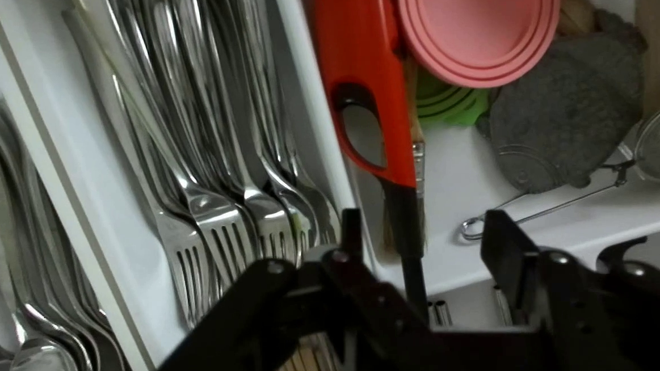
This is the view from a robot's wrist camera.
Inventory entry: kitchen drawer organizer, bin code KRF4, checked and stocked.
1. depth of the pink cup at [479, 29]
The depth is 213 mm.
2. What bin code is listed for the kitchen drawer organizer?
KRF4
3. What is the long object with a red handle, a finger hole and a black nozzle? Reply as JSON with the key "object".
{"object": "lighter"}
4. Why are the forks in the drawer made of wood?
They aren't; they're shiny metal.
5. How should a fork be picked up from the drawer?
Grip it by the handle, not the tines.
6. What's the camera depth reading for pixel [200, 171]?
It's 226 mm away.
